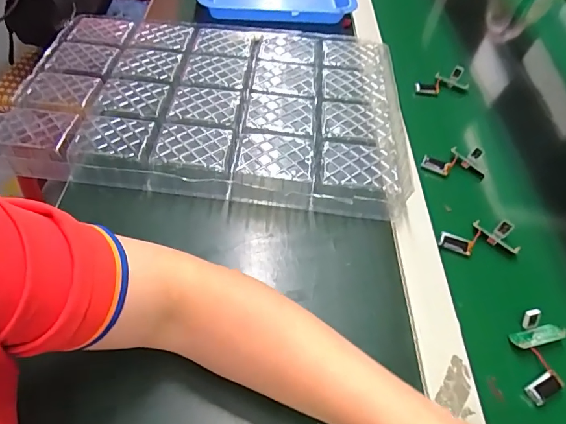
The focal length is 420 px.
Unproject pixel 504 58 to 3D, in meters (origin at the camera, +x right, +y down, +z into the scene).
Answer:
(0.763, -0.541, 1.602)

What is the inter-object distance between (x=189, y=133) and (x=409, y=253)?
9.88 inches

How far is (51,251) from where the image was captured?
20.5cm

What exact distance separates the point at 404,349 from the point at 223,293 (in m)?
0.169

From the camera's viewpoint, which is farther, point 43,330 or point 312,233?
point 312,233

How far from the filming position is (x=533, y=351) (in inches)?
15.15

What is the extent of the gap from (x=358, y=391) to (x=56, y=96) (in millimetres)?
437

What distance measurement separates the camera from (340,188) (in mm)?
426

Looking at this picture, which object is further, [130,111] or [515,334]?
[130,111]

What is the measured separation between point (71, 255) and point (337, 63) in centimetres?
45.0

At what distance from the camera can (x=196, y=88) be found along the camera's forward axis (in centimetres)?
49.4

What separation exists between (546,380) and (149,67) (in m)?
0.511

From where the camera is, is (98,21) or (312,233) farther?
(98,21)

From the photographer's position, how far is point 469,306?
1.343 ft

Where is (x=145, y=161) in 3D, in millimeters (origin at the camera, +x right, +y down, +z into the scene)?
(-142, -52, 418)

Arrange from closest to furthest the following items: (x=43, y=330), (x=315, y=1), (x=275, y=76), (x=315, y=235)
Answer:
(x=43, y=330)
(x=315, y=235)
(x=275, y=76)
(x=315, y=1)

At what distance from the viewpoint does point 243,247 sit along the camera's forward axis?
0.407 meters

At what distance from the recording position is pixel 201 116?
462 mm

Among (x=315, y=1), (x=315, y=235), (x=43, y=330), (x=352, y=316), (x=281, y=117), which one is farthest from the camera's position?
(x=315, y=1)

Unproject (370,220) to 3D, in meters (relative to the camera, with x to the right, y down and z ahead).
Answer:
(0.087, 0.009, 0.452)

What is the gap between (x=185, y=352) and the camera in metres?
0.307

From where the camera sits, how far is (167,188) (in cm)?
43.3

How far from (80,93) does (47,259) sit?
1.073 ft
